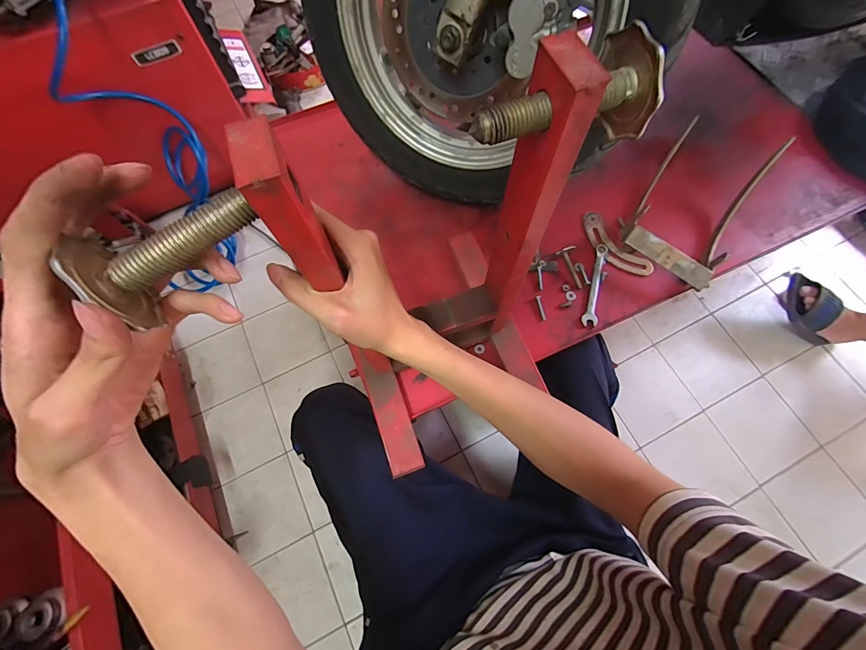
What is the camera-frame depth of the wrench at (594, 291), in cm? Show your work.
Edge pixels: (600, 244), (588, 328)
True span parallel to the image plane ≈ 12.5 cm
Span in pixels = √((600 − 588)² + (328 − 244)²) = 85 px
Focal length ≈ 370 px
Distance from the camera = focal length × true span ÷ span in pixels = 370 × 12.5 ÷ 85 = 54.4 cm
